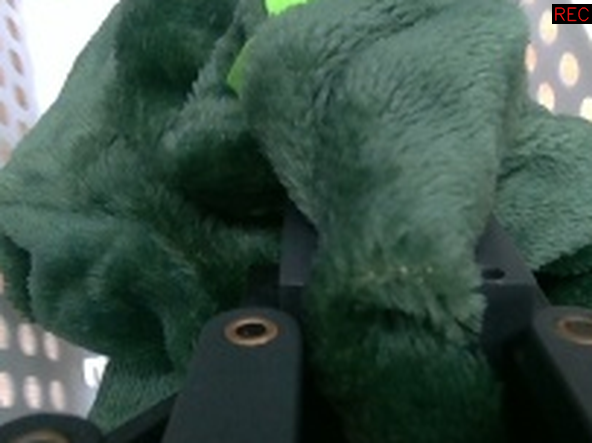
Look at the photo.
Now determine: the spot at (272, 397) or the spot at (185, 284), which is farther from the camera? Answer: The spot at (185, 284)
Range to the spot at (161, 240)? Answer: 114 mm
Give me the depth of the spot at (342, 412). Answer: 76 mm
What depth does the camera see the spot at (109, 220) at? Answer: 125 mm
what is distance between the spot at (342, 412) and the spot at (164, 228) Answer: 50 mm
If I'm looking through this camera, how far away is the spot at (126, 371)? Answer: 134 mm
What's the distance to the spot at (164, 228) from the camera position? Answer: 112 mm
